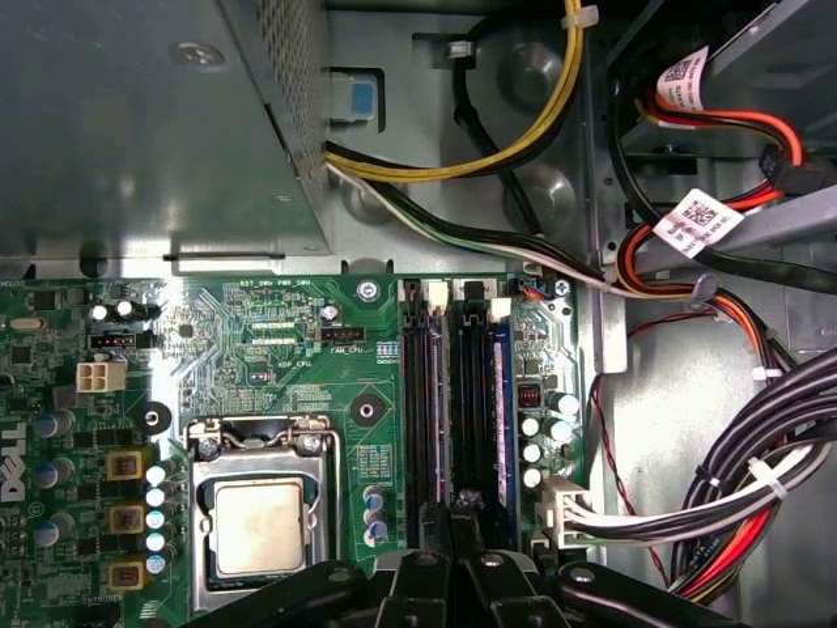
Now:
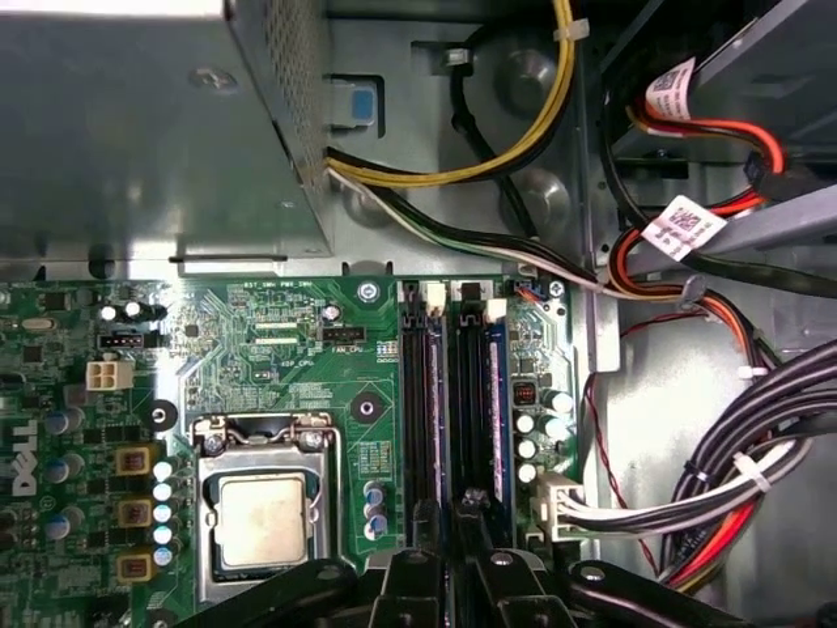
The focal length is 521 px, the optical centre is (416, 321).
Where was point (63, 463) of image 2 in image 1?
[52, 468]
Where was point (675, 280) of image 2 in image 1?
[685, 279]
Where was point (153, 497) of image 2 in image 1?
[146, 503]
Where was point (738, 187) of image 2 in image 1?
[748, 184]
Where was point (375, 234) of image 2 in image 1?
[375, 232]
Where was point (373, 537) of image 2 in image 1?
[373, 543]
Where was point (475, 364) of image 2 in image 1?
[478, 365]
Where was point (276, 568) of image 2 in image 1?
[273, 576]
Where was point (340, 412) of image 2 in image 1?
[339, 415]
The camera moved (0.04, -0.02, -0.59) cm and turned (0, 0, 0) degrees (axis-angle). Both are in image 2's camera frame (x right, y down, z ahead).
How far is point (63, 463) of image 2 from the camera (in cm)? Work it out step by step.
Same point in image 1: (52, 468)
Lens distortion: small
With the camera's turn undone = (52, 468) rotated by (0, 0, 0) degrees = (52, 468)
Disparity in x = 52 - 63 = -11 px
Pixels from centre = 52 - 416 = -364 px
Depth = (focal length * move right - pixels from centre * move ahead) / disparity = (521 * 0.04 - (-364) * (-0.59)) / (-11) = (20.84 - 214.76) / (-11) = -193.92 / (-11) = 17.6 cm
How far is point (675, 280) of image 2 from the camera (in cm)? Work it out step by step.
Same point in image 1: (685, 279)
Lens distortion: small
With the camera's turn undone = (685, 279) rotated by (0, 0, 0) degrees = (685, 279)
Disparity in x = 685 - 675 = 10 px
Pixels from centre = 685 - 416 = 269 px
Depth = (focal length * move right - pixels from centre * move ahead) / disparity = (521 * 0.04 - 269 * (-0.59)) / 10 = (20.84 - (-158.71)) / 10 = 179.55 / 10 = 18.0 cm
